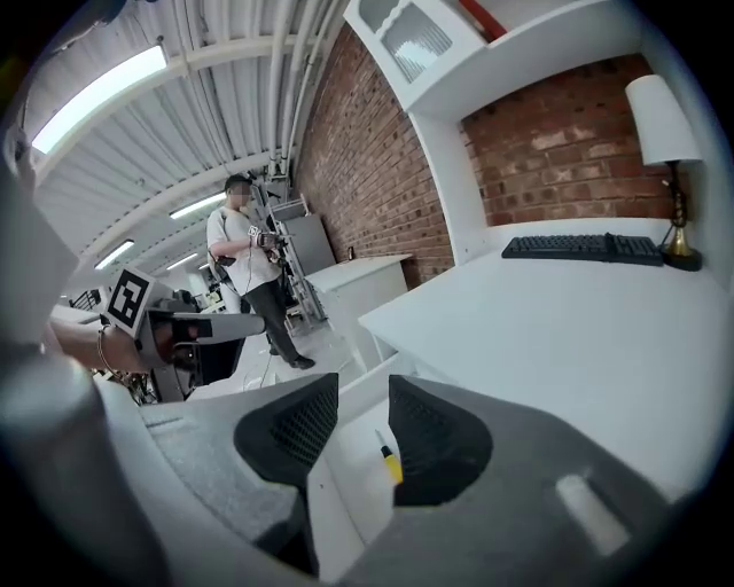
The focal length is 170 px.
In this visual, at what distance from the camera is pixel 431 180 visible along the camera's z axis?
2.454ft

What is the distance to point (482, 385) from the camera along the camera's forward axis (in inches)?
5.37

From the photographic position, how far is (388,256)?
4.356 ft

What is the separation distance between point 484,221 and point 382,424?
728 mm

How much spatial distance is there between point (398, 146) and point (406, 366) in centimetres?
107.6

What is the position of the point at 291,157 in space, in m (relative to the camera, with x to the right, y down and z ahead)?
(-1.228, -2.316, 2.445)

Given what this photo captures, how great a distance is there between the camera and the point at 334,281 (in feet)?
3.418

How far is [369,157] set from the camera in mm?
1029

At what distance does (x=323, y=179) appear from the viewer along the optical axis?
70.68 inches

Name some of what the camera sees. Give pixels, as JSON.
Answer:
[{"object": "screwdriver", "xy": [390, 460]}]

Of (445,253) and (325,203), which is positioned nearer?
(445,253)

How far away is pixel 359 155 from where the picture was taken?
1101mm

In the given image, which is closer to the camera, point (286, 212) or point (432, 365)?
point (432, 365)

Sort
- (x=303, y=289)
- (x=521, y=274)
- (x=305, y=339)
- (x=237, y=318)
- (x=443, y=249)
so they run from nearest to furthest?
1. (x=237, y=318)
2. (x=521, y=274)
3. (x=443, y=249)
4. (x=305, y=339)
5. (x=303, y=289)

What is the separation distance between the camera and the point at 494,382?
0.438 ft

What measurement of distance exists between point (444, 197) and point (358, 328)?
2.625ft

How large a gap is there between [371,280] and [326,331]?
1.271 m

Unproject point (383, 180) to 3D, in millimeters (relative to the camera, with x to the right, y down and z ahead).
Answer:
(136, -732, 1029)
